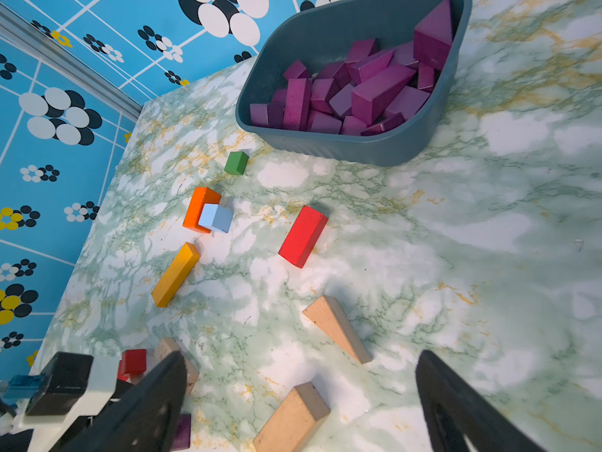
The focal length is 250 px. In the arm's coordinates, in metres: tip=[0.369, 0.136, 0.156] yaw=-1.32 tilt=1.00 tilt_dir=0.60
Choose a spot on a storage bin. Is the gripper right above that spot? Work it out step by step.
Storage bin: pixel (348, 151)
Spot straight below the gripper: (377, 357)
Offset right in the image ≈ 0.003 m
Offset up in the image ≈ 0.172 m
Image right, in the arm's axes = (cos(yaw), sin(yaw)) = (cos(-1.32), sin(-1.32)) = (0.248, -0.969)
Image up, in the arm's axes = (-sin(yaw), cos(yaw)) = (0.969, 0.248)
Move = offset right · image right + offset up · image up = 0.003 · (0.248, -0.969) + 0.172 · (0.969, 0.248) = (0.167, 0.040) m
Target = tip + move = (0.369, 0.136) + (0.167, 0.040) = (0.536, 0.176) m
Distance to move = √(0.167² + 0.040²) = 0.172 m
Lined up (within 0.02 m)? 0.172 ≥ 0.02, so no
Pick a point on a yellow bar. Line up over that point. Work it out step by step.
Yellow bar: pixel (175, 274)
Spot straight below the gripper: (377, 357)
Offset right in the image ≈ -0.266 m
Offset up in the image ≈ 0.095 m
Image right, in the arm's axes = (cos(yaw), sin(yaw)) = (cos(-1.32), sin(-1.32)) = (0.248, -0.969)
Image up, in the arm's axes = (-sin(yaw), cos(yaw)) = (0.969, 0.248)
Move = offset right · image right + offset up · image up = -0.266 · (0.248, -0.969) + 0.095 · (0.969, 0.248) = (0.026, 0.281) m
Target = tip + move = (0.369, 0.136) + (0.026, 0.281) = (0.395, 0.417) m
Distance to move = √(0.026² + 0.281²) = 0.282 m
Lined up to begin with (within 0.02 m)? 0.282 ≥ 0.02, so no
